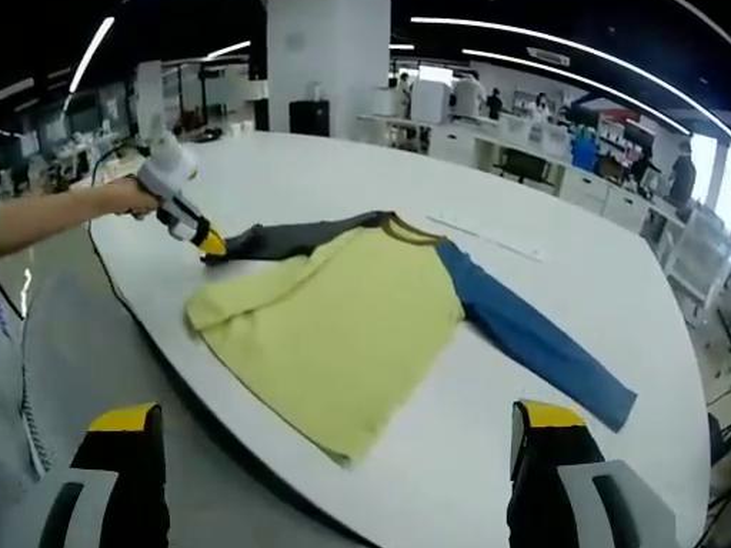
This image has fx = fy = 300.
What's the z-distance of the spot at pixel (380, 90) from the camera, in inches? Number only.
96.9
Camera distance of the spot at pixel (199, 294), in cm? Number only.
36.5
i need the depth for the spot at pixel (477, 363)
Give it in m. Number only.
0.338
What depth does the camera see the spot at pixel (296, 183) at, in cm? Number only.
80.9
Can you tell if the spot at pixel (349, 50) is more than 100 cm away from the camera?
yes
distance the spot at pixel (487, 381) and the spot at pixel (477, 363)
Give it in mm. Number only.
29
